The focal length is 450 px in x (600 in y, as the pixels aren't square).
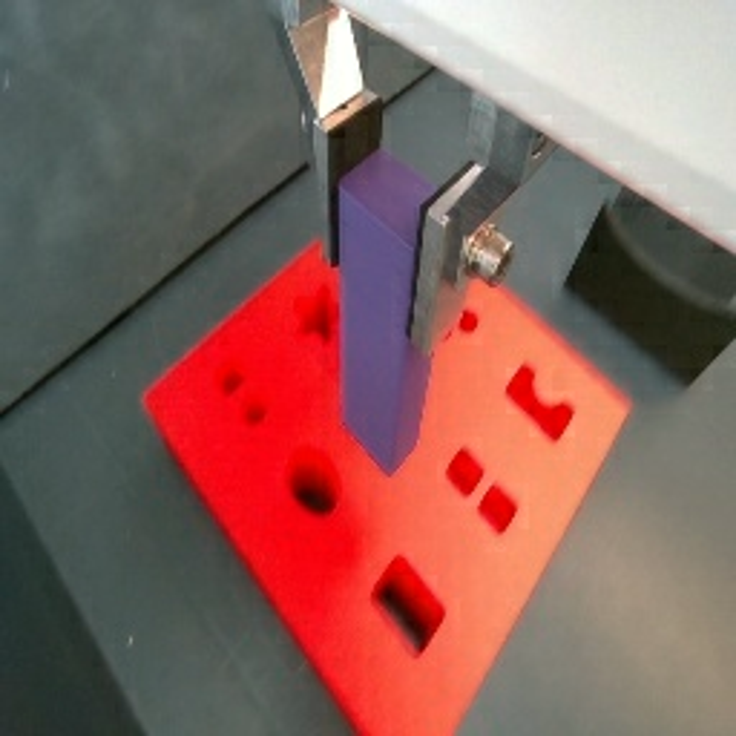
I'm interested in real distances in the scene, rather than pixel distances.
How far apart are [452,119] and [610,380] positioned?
0.28 metres

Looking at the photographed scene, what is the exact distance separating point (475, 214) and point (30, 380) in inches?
13.82

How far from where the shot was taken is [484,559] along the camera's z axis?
252 mm

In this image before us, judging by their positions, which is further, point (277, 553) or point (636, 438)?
point (636, 438)

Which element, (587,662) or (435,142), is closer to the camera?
(587,662)

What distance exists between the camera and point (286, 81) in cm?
42.8

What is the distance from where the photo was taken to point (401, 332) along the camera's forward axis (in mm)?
143

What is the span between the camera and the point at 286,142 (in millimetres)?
433

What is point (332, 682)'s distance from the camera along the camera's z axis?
22.4cm

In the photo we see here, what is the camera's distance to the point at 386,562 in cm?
24.9

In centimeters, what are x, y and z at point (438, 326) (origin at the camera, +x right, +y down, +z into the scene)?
(2.3, -1.0, 13.1)

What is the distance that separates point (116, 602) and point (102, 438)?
0.298 feet

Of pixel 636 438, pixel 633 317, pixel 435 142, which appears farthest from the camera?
pixel 435 142

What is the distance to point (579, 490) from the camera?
0.896ft

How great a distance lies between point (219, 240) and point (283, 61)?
0.468 feet

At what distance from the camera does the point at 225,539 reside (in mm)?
297

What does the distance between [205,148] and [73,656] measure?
301 millimetres

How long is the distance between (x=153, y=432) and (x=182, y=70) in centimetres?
22.7

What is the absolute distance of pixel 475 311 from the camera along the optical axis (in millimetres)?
325

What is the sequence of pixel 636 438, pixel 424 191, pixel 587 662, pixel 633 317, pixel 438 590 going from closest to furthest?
pixel 424 191, pixel 438 590, pixel 587 662, pixel 636 438, pixel 633 317

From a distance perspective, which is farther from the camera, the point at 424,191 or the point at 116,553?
the point at 116,553

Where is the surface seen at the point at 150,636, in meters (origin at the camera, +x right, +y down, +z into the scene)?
(-0.126, 0.121, 0.271)

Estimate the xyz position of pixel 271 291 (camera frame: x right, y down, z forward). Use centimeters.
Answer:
(-6.3, -4.3, 32.3)
